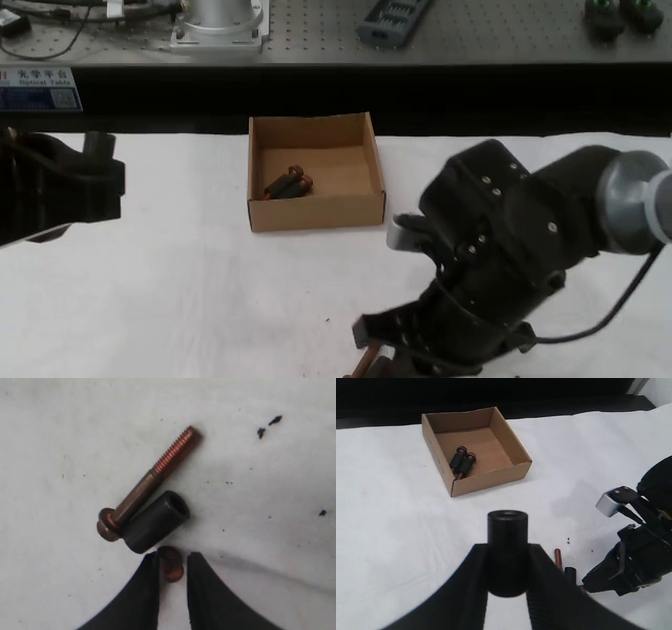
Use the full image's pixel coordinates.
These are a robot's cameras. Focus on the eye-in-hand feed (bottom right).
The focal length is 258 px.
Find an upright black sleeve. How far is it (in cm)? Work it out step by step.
Location: (507, 548)
Edge pixels: (506, 510), (506, 597)
Apparent size = 597 − 510 = 87 px
Real size ≈ 3.7 cm
Distance = focal length × real size / apparent size = 258 × 3.7 / 87 = 11.0 cm
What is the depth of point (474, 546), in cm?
11.2
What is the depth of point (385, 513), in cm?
38.3
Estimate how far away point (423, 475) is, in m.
0.438
